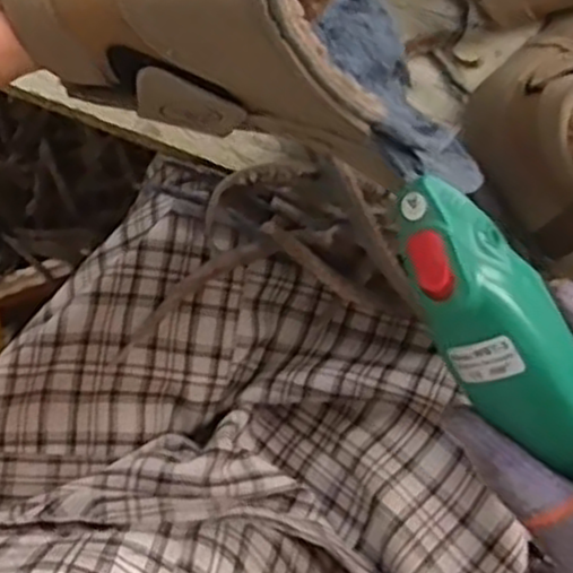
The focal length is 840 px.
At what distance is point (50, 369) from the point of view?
0.479 m

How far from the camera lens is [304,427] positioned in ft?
1.812

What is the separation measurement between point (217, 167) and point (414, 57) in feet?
0.502

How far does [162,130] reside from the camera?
529 mm

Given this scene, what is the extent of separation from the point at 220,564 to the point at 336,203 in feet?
0.756

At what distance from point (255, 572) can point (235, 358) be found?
170 mm

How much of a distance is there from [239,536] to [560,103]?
10.22 inches

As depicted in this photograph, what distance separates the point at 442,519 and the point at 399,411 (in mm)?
63

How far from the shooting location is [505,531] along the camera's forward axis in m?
0.490

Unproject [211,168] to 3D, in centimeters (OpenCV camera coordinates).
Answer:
(-4.7, -7.3, 51.8)

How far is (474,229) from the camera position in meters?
0.316

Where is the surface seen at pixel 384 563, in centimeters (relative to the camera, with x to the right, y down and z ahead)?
(5.1, 14.8, 48.6)

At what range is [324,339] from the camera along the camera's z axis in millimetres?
554

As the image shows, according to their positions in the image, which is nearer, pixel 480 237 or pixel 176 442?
pixel 480 237

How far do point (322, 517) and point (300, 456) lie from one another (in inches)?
1.58

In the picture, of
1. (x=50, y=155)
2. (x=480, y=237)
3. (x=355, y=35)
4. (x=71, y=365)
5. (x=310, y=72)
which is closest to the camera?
(x=310, y=72)

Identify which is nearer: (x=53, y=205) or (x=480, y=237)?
(x=480, y=237)

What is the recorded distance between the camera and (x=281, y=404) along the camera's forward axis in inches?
21.07

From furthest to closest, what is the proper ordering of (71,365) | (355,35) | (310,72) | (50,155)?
(50,155) → (71,365) → (355,35) → (310,72)

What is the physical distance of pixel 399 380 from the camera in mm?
512

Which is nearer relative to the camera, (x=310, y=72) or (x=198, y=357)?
(x=310, y=72)

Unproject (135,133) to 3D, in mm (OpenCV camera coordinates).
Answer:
(-97, -98, 527)

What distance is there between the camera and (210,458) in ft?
1.583
